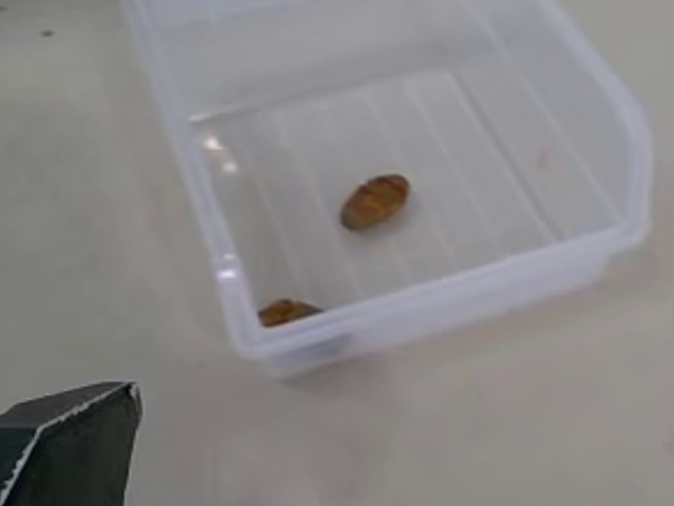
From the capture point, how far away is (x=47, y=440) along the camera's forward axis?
7.5 centimetres

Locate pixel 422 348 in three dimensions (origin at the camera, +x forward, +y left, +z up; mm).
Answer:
(220, -21, -23)

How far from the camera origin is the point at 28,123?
268 mm

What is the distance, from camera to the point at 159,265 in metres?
0.237

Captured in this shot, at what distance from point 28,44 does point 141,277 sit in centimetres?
10.0

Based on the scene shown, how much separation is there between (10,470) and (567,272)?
17.2 cm

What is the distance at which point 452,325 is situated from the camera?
222mm

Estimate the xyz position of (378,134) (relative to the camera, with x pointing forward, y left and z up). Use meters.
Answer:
(0.265, -0.012, 0.034)

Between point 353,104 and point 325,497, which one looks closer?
point 325,497

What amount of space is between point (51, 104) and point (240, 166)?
6.4 centimetres

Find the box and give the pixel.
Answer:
(541, 81)

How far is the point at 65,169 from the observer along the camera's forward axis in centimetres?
25.8

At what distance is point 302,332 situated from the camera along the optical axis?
0.196 meters

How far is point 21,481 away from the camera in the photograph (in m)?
0.069

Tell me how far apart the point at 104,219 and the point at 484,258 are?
0.102 m

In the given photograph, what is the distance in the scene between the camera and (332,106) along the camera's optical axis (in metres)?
0.271

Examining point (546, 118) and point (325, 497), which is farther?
point (546, 118)
